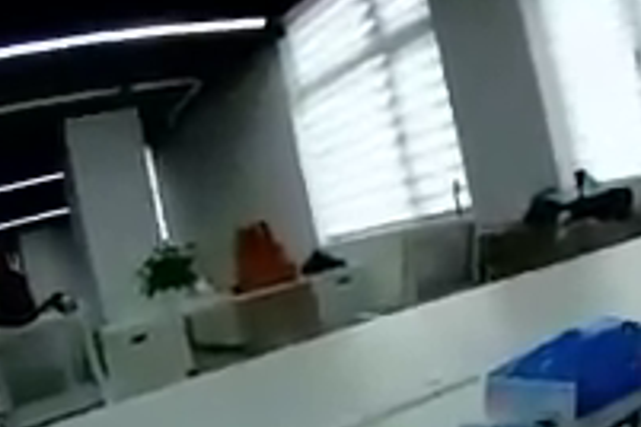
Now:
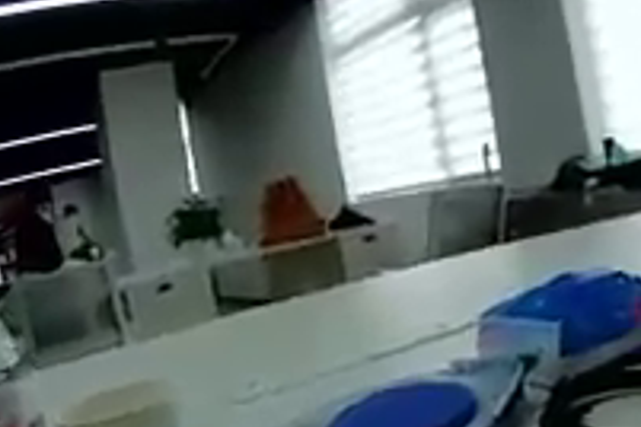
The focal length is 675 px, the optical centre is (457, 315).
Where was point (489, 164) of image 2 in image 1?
[459, 200]
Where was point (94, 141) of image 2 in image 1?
[61, 190]
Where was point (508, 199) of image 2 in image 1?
[480, 235]
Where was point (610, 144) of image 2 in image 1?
[581, 176]
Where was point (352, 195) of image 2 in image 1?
[323, 238]
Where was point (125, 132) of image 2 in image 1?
[93, 180]
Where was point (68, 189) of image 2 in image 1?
[37, 238]
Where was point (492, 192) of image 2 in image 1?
[464, 229]
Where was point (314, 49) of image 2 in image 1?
[279, 91]
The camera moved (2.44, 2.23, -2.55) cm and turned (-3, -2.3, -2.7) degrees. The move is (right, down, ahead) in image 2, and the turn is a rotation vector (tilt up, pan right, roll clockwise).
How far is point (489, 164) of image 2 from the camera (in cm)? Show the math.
Match in image 1: (459, 200)
Lens distortion: small
With the camera's turn undone = (459, 200) rotated by (3, 2.3, 2.7) degrees = (493, 164)
Shift in x = 493 - 489 = 4 px, too small to triangulate
Depth ≈ 386.4 cm
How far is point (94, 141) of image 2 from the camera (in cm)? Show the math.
Match in image 1: (61, 190)
Lens distortion: too large to triangulate
Depth ≈ 521.6 cm
